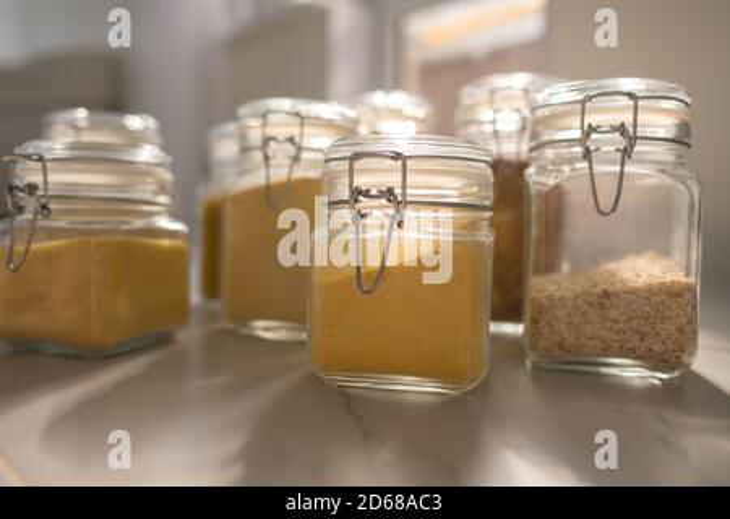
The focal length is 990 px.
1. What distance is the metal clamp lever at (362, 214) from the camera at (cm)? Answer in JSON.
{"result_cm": 49.8}
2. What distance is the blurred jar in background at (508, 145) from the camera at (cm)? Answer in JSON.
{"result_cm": 63.8}
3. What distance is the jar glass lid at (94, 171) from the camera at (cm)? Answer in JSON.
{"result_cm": 56.3}
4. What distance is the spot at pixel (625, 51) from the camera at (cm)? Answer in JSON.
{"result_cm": 71.3}
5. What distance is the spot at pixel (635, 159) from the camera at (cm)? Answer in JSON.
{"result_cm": 53.1}
